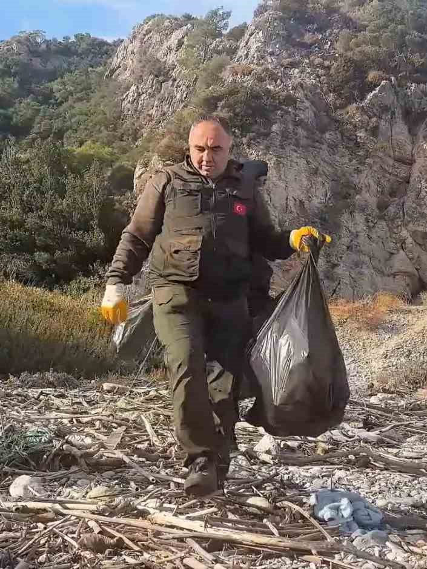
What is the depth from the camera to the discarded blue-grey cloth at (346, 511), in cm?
295.7
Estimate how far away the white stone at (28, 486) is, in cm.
328.9
